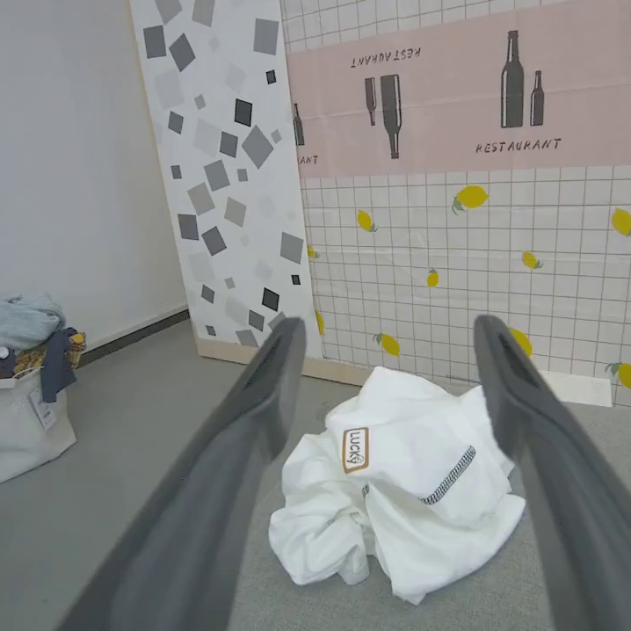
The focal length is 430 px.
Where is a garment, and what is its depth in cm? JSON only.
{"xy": [396, 489], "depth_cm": 32.6}
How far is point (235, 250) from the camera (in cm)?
131.8
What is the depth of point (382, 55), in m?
0.959
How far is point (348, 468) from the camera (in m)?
0.335
